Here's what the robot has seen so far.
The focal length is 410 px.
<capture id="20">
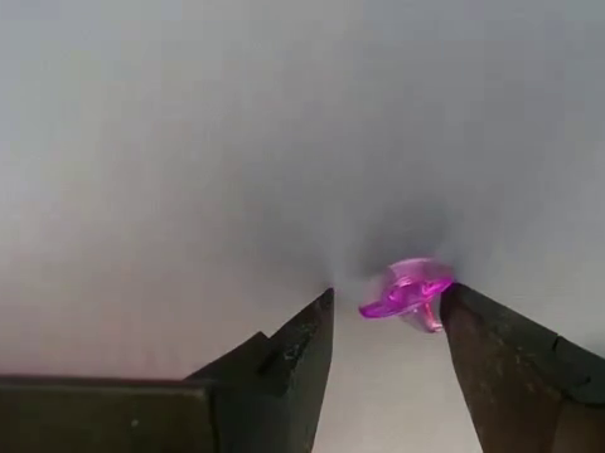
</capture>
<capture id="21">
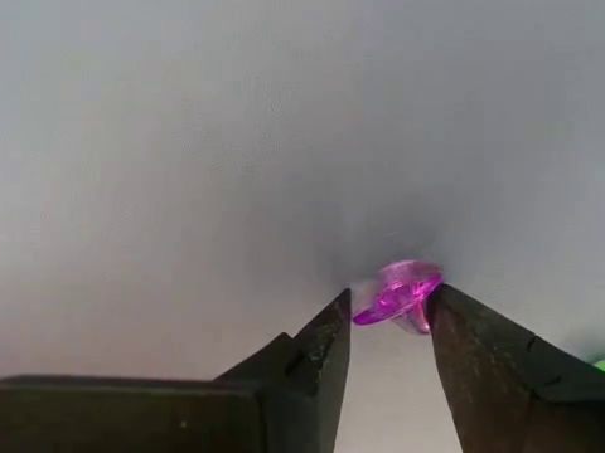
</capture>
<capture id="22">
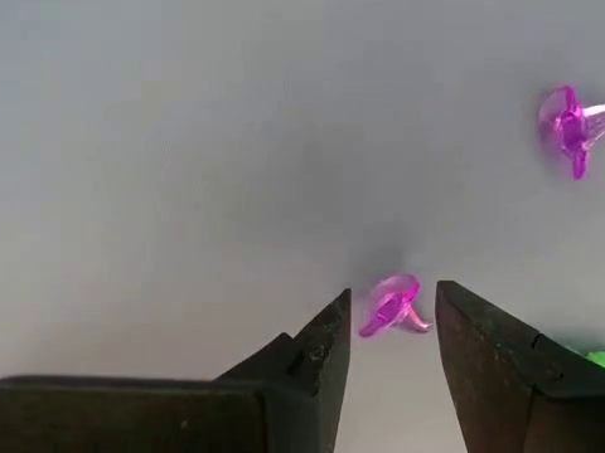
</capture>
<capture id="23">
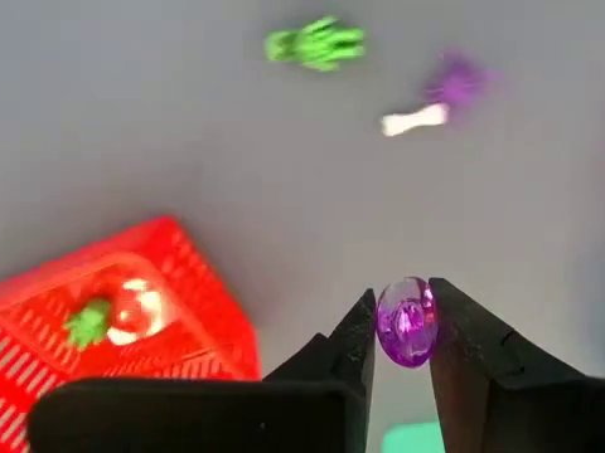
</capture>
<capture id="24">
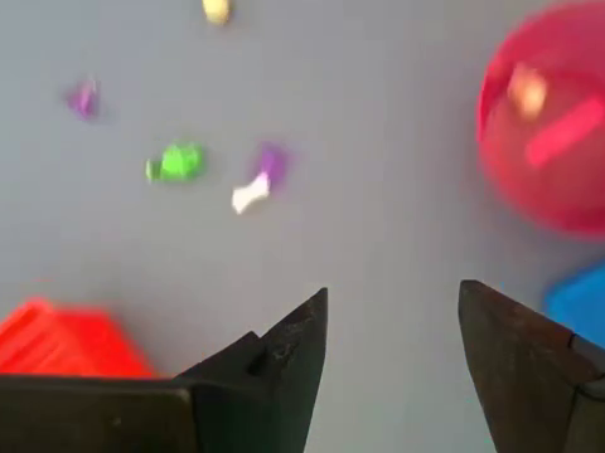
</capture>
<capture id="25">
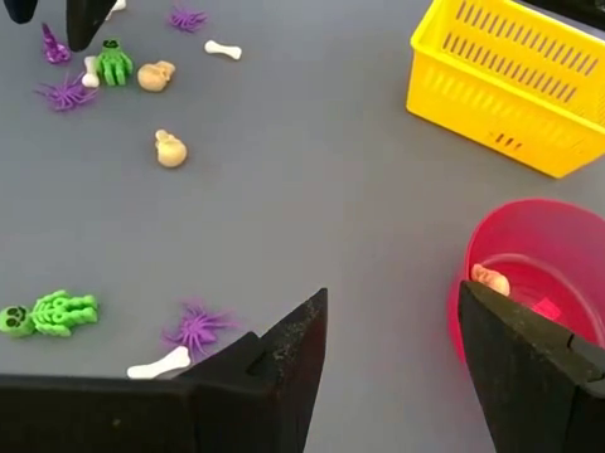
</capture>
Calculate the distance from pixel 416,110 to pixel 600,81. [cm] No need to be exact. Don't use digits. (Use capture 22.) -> Five centimetres.
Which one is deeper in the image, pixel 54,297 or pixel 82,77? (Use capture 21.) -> Pixel 54,297.
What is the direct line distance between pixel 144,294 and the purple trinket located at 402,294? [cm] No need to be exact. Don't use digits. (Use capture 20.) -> Seven centimetres.
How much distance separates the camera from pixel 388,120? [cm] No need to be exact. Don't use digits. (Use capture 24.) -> Twenty-five centimetres.
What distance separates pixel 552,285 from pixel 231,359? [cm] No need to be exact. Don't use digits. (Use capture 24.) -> Twenty-three centimetres.
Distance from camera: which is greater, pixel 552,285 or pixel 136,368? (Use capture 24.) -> Pixel 136,368.
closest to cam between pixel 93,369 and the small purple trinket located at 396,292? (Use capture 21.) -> The small purple trinket located at 396,292.
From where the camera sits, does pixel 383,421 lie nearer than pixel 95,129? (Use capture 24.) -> Yes.
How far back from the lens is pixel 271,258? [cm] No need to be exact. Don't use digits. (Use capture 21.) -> Ten centimetres.
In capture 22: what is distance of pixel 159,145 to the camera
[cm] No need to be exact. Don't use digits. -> Eleven centimetres.
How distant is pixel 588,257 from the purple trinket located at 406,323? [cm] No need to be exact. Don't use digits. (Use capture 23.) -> Nineteen centimetres.
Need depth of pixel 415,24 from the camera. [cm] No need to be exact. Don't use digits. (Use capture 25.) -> Thirty-six centimetres.
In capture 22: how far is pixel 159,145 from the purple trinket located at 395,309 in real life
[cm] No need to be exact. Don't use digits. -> Eight centimetres.
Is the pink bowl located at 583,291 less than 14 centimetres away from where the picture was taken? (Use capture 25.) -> No.
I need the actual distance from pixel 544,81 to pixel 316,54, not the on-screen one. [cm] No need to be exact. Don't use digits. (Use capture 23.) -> Ten centimetres.
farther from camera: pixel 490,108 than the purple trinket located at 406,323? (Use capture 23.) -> Yes.
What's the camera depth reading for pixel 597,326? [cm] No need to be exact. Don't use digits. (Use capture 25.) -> Twenty-two centimetres.
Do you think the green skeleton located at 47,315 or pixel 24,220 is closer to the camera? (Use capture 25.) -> The green skeleton located at 47,315.
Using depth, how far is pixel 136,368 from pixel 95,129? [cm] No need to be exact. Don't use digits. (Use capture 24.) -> Sixteen centimetres.
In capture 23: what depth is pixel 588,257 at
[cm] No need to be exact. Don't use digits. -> Twenty-one centimetres.
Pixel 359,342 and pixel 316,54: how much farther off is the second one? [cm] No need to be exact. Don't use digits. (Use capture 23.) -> Nine centimetres.
